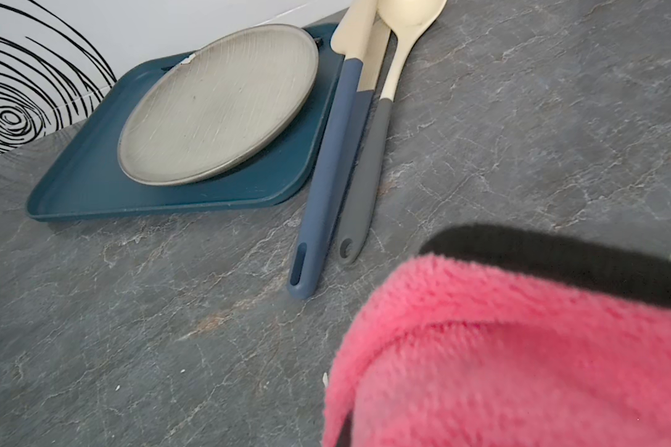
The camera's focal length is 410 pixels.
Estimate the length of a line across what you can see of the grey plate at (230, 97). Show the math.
True size ≈ 20.1 cm
Opposite edges: (123, 171), (314, 43)
Apparent size = √((314 - 123)² + (171 - 43)²) = 230 px
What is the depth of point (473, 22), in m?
0.384
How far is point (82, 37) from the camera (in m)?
0.486
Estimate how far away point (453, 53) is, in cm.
36.6
